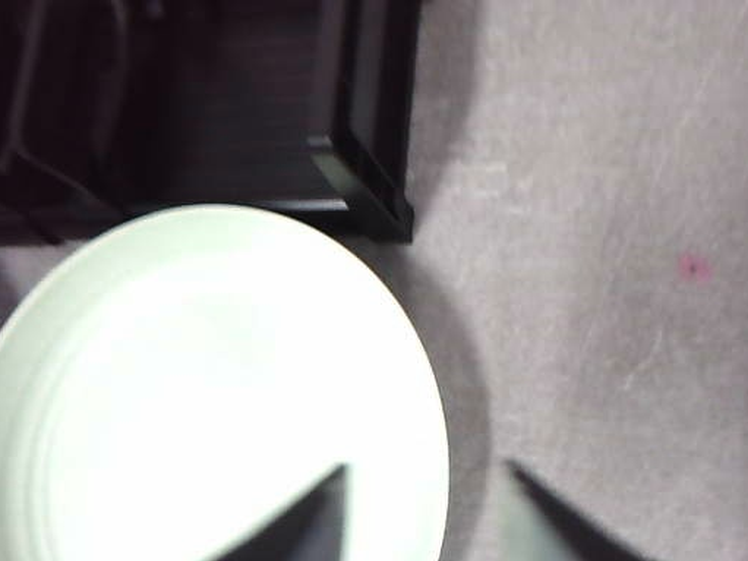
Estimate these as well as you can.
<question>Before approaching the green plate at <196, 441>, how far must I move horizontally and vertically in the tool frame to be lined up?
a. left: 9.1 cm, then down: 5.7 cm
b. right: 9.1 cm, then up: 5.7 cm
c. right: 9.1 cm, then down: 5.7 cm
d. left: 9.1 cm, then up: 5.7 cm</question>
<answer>a. left: 9.1 cm, then down: 5.7 cm</answer>
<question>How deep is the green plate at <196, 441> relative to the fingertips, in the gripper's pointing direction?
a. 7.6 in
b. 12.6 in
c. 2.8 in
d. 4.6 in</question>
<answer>d. 4.6 in</answer>
